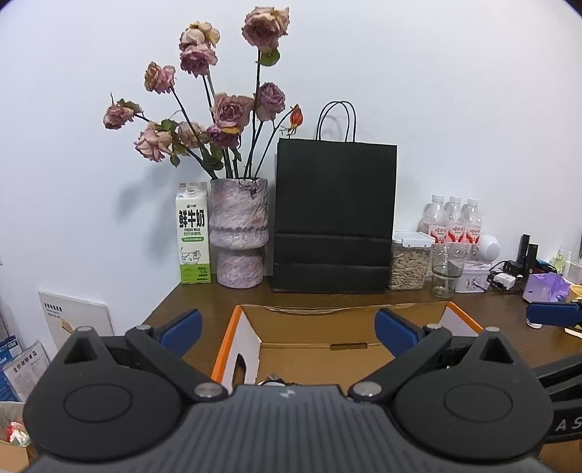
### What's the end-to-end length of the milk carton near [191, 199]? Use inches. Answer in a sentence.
The real-world length of the milk carton near [191, 199] comes to approximately 9.2 inches.

